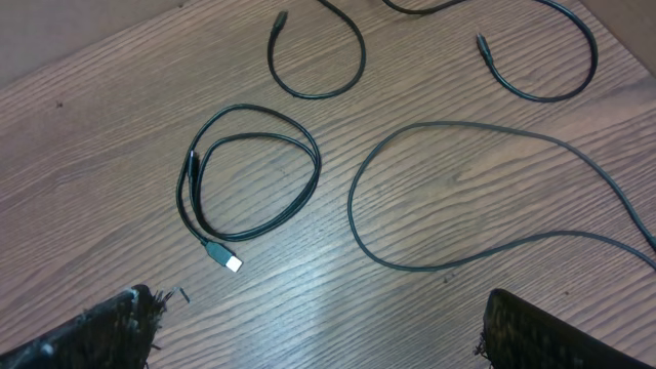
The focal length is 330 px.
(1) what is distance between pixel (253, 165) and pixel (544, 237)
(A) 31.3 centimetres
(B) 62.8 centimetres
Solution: A
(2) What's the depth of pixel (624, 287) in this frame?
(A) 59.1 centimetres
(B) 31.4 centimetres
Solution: B
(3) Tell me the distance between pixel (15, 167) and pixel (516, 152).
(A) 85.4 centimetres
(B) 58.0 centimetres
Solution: B
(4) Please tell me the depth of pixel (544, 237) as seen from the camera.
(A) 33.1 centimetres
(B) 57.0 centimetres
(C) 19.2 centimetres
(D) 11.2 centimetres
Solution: A
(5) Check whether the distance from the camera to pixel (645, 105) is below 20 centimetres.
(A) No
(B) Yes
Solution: A
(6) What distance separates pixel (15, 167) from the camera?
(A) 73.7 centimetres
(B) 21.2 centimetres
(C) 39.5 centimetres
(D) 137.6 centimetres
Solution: C
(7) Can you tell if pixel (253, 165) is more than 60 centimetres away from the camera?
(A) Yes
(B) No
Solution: B
